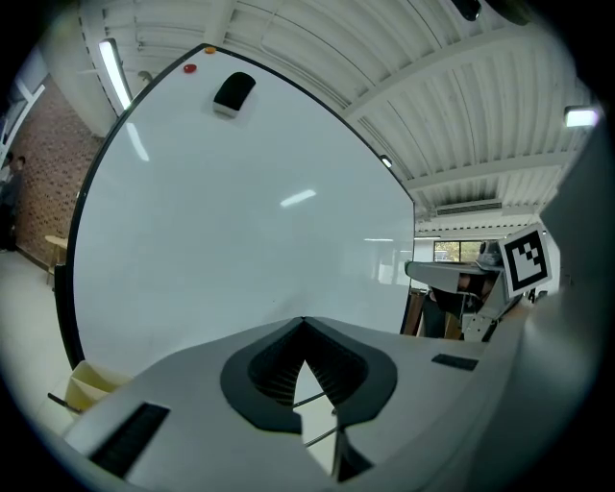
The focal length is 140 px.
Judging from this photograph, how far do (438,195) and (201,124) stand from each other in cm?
390.9

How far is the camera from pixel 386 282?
54.0 centimetres

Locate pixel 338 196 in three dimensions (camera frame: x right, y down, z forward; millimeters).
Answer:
(84, -126, 369)

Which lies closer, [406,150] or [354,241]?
[354,241]

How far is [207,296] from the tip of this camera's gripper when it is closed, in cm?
18.9

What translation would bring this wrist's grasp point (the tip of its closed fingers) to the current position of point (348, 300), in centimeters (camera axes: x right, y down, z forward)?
(11.1, 10.8, 28.1)

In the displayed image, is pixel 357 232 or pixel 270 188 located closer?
pixel 270 188

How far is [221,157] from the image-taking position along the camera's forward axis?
0.206m

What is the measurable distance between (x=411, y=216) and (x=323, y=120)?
0.749 m

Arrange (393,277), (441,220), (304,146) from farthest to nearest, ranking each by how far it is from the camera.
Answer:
(441,220)
(393,277)
(304,146)

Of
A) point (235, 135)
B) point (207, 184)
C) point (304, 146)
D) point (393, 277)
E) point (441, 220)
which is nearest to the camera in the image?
point (207, 184)

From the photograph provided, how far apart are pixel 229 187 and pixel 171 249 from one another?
0.435 feet

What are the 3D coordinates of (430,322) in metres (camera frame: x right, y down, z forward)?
(1.189, 0.759, 1.051)

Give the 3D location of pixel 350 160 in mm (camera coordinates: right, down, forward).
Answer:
(136, -261, 410)

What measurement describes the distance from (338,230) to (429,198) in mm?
3705

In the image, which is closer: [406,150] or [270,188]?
[270,188]

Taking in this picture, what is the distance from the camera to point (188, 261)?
183 mm

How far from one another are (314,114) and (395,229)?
1.791ft

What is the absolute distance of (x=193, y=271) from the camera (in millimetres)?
186

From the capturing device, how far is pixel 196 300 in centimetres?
18.6

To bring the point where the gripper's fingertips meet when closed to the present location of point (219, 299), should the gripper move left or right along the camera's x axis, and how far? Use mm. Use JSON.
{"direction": "left", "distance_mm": 149}

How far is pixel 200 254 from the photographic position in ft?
0.633

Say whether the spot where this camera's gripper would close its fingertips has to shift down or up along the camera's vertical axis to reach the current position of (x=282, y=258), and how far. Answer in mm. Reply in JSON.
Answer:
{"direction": "up", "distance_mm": 25}

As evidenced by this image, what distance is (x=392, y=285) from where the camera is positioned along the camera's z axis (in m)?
0.577

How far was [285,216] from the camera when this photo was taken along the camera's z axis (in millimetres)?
279

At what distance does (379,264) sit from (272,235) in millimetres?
412

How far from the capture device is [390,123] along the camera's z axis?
1.338 meters
